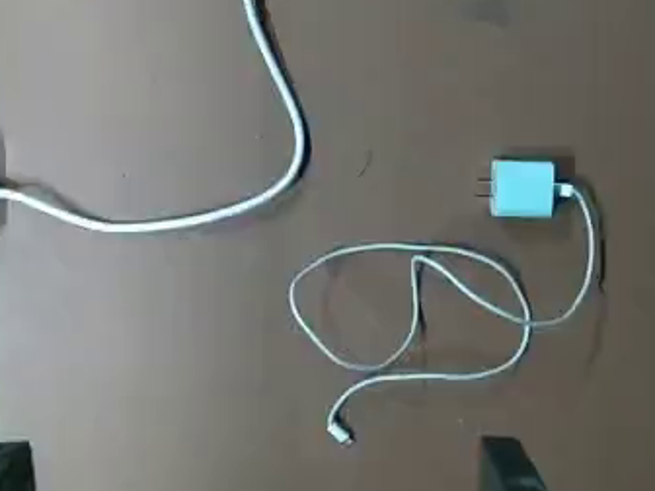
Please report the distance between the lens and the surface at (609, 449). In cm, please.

62.9

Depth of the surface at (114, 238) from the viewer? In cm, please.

61.0

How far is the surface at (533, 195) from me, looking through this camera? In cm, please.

56.8

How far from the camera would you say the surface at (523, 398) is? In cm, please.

62.4

